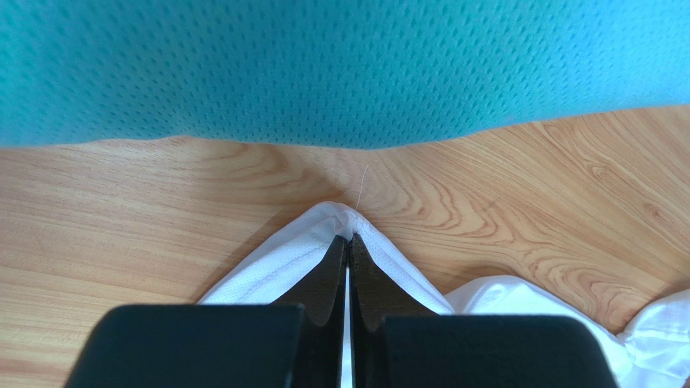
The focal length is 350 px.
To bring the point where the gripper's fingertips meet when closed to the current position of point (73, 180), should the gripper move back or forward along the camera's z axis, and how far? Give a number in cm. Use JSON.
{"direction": "back", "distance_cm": 2.6}

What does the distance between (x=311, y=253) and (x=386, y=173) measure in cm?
5.1

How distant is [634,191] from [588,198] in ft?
0.14

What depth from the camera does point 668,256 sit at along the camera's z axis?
28.7 centimetres

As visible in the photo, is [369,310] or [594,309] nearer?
[369,310]

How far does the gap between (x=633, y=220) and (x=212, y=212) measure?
0.28m

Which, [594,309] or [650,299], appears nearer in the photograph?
[594,309]

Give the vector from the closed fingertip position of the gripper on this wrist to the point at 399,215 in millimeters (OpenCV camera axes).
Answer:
(26, -10, 28)

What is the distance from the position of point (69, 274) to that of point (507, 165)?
0.21m

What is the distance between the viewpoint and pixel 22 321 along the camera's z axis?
13.9 cm

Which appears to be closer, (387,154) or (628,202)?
(387,154)

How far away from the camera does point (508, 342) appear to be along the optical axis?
31 millimetres

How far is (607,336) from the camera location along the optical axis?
0.29m

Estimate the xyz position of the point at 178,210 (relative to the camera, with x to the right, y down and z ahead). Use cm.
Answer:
(-6.9, 0.5, 14.0)

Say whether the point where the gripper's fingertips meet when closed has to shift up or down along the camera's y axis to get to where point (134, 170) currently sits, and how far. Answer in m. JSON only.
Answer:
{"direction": "up", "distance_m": 0.029}

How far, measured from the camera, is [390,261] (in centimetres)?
17.9

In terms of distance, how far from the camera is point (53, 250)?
0.13 metres

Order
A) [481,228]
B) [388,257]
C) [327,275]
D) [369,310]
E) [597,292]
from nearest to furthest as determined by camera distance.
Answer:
[369,310], [327,275], [388,257], [481,228], [597,292]

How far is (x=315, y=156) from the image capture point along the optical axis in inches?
5.88

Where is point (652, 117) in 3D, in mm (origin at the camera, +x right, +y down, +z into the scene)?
(182, -48, 208)

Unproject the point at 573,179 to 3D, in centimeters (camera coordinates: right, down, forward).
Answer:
(13.5, -1.1, 20.9)

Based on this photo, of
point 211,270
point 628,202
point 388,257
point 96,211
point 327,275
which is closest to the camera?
point 327,275

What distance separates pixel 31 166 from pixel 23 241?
3.0cm

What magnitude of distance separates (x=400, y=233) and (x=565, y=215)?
4.63 inches

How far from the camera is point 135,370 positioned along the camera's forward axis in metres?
0.03

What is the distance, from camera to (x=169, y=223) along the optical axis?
141mm

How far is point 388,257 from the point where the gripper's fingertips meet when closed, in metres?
0.04
